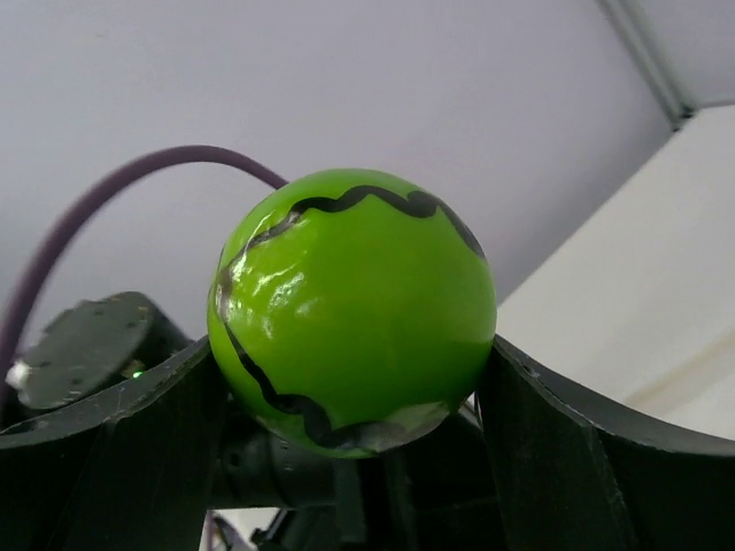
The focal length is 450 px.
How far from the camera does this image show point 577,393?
0.093m

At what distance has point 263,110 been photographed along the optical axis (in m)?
0.622

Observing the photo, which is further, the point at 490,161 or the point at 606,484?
the point at 490,161

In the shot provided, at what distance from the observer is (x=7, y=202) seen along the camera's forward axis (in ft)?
1.929

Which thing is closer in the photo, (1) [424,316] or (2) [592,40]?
(1) [424,316]

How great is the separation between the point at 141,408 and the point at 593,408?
0.086 metres

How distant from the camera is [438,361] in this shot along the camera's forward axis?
0.105 m

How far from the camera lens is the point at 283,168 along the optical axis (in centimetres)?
64.7

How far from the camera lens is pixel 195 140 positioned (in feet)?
2.015

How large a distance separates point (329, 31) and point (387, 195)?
597mm

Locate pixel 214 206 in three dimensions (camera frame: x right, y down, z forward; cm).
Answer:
(-21.8, -10.4, 63.9)

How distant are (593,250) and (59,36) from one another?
2.441 ft

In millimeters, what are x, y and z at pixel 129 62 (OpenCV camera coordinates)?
(-307, -280, 574)

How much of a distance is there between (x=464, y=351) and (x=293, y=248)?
0.048m

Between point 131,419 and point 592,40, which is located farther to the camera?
point 592,40

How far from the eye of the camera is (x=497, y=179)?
714 millimetres

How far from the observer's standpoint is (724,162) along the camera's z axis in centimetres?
55.6
